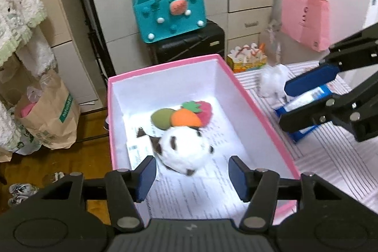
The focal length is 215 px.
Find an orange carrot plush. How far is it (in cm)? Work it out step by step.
Position in the image: (186, 118)
Endpoints: (170, 117), (199, 118)
Apparent size = sqrt((199 - 170)^2 + (118 - 117)^2) = 29 px
True size ≈ 4.7 cm
Depth = focal length * true size / apparent size = 215 * 4.7 / 29 = 34.8 cm
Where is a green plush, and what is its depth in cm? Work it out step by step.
Position in the image: (162, 118)
Endpoints: (159, 129), (164, 108)
Apparent size = sqrt((164 - 159)^2 + (129 - 108)^2) = 22 px
True size ≈ 3.9 cm
Depth = focal length * true size / apparent size = 215 * 3.9 / 22 = 38.1 cm
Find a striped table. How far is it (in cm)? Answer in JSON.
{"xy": [345, 162], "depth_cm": 32.3}
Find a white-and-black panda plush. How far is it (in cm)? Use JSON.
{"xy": [184, 148], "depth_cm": 29.8}
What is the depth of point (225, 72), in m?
0.364
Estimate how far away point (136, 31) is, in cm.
99.5
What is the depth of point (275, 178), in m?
0.095
